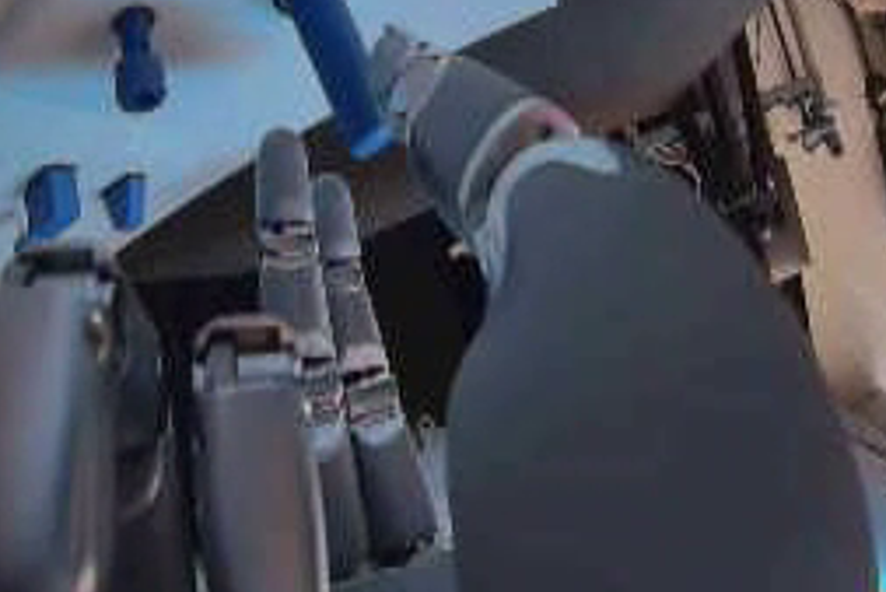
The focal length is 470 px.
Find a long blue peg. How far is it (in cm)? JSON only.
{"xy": [337, 54], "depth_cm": 11.6}
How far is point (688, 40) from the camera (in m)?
0.326
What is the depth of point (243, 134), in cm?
20.0
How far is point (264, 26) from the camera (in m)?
0.132
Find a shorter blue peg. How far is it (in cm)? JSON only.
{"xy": [141, 54], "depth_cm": 9.6}
